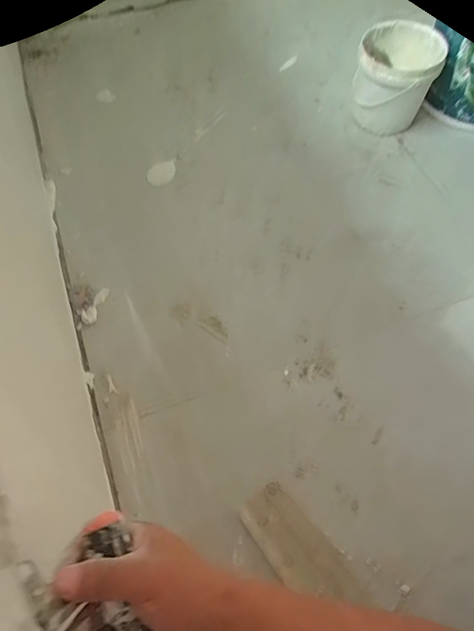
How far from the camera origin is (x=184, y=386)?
63.4cm

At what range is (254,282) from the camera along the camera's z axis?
2.350 feet

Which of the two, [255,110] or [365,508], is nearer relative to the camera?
[365,508]

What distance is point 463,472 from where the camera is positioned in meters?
0.630

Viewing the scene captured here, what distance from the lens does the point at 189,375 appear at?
0.641 metres

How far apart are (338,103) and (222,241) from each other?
1.480 feet

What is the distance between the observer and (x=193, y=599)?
269 millimetres

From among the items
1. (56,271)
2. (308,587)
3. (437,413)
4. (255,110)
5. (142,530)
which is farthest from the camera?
(255,110)

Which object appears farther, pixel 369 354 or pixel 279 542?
pixel 369 354

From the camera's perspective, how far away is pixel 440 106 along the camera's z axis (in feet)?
2.977

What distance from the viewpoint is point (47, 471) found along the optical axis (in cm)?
55.1

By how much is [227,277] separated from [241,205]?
0.171m

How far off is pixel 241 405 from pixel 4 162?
0.538m

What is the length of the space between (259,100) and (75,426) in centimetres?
83.5

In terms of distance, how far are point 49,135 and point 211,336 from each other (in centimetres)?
61.5

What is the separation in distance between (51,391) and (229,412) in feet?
0.851

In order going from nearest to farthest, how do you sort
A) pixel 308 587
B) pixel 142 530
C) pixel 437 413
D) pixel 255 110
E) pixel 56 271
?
pixel 142 530 < pixel 308 587 < pixel 437 413 < pixel 56 271 < pixel 255 110

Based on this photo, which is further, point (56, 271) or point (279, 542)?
point (56, 271)

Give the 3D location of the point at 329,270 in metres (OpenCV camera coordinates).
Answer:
(0.147, -0.071, 0.661)

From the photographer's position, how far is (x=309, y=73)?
1002 millimetres

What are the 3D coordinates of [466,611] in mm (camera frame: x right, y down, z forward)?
(277, 358, 501)

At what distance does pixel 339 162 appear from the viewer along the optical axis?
87.7 cm

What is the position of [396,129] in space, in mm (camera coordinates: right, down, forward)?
(334, -390, 869)
